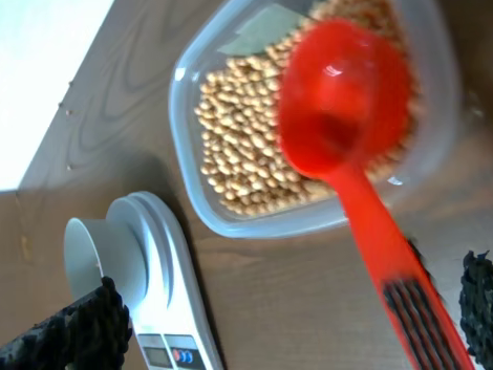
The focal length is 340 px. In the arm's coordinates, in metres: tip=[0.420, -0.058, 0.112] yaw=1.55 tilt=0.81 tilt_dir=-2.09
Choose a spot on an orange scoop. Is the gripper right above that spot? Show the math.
Orange scoop: pixel (345, 78)
Going straight down, the gripper lands at: (434, 231)
Error right in the image ≈ -0.017 m
Error up in the image ≈ 0.075 m
Image right, in the arm's axes = (cos(yaw), sin(yaw)) = (cos(1.55), sin(1.55)) = (0.021, 1.000)
Image up, in the arm's axes = (-sin(yaw), cos(yaw)) = (-1.000, 0.021)
Move = error right × image right + error up × image up = -0.017 × (0.021, 1.000) + 0.075 × (-1.000, 0.021) = (-0.075, -0.015) m
Goal = tip + move = (0.420, -0.058) + (-0.075, -0.015) = (0.345, -0.073) m
Distance to move = √((-0.075)² + (-0.015)²) = 0.076 m
Lined up (within 0.02 m)? 0.076 ≥ 0.02, so no
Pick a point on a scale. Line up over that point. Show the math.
Scale: pixel (159, 284)
Going straight down, the gripper lands at: (434, 231)
Error right in the image ≈ -0.245 m
Error up in the image ≈ -0.087 m
Image right, in the arm's axes = (cos(yaw), sin(yaw)) = (cos(1.55), sin(1.55)) = (0.021, 1.000)
Image up, in the arm's axes = (-sin(yaw), cos(yaw)) = (-1.000, 0.021)
Move = error right × image right + error up × image up = -0.245 × (0.021, 1.000) + (-0.087) × (-1.000, 0.021) = (0.082, -0.247) m
Goal = tip + move = (0.420, -0.058) + (0.082, -0.247) = (0.502, -0.305) m
Distance to move = √(0.082² + (-0.247)²) = 0.260 m
Lined up already (within 0.02 m)? 0.260 ≥ 0.02, so no
